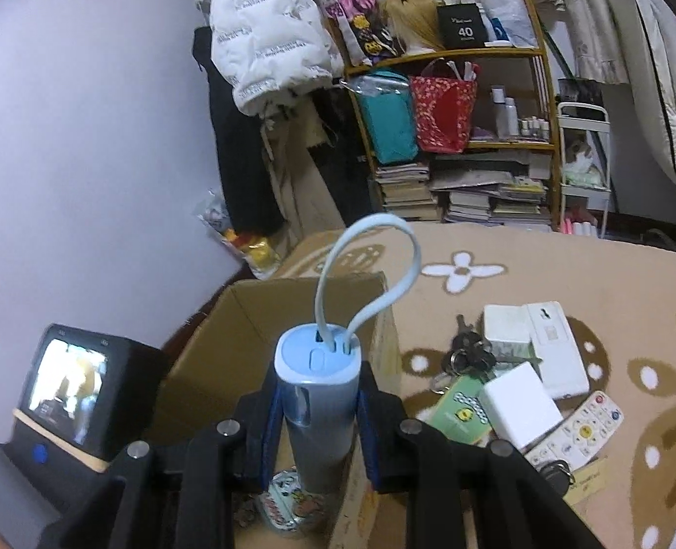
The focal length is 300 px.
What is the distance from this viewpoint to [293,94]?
85.5 cm

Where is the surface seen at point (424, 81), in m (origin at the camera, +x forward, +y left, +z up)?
(0.744, -0.267, 0.579)

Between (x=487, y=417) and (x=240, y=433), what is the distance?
0.213 m

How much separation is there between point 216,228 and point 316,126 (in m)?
0.526

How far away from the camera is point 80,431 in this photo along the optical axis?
3.11 inches

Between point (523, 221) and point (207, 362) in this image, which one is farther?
point (523, 221)

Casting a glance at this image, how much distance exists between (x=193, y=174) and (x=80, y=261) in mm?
543

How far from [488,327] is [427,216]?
88.9cm

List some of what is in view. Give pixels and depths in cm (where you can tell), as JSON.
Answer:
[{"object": "blue-grey power bank", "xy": [317, 408], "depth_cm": 9.4}, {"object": "green card", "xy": [459, 408], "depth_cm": 21.9}, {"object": "box", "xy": [247, 339], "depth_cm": 27.4}, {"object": "remote", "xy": [579, 430]}, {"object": "looped cable", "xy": [363, 271]}]

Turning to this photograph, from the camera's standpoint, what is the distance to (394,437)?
0.244 ft

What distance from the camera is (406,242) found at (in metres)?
0.459

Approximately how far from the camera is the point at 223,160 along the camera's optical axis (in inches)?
37.32

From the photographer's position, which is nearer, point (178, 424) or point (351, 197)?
point (178, 424)

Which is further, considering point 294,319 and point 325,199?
point 325,199

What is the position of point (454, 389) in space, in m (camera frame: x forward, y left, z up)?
(0.233, -0.102, -0.097)

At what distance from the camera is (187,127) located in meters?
0.969

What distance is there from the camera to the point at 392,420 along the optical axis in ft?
0.267

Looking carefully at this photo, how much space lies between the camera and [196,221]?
3.549 feet
